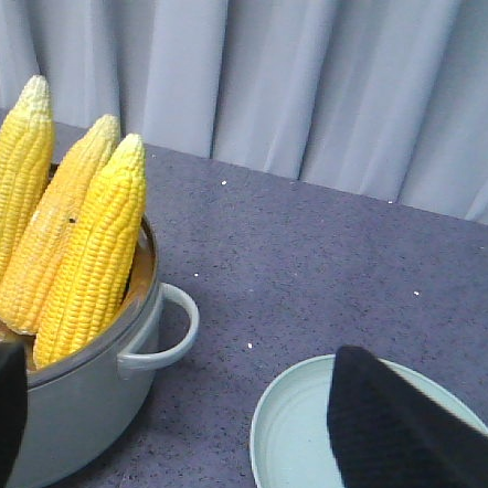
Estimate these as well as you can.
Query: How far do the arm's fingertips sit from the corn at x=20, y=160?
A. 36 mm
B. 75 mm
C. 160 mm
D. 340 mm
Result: D
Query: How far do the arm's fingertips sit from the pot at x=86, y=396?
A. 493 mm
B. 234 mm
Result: B
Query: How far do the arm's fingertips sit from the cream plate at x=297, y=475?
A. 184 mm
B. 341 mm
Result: B
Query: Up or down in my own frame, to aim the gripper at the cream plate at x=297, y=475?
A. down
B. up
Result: A
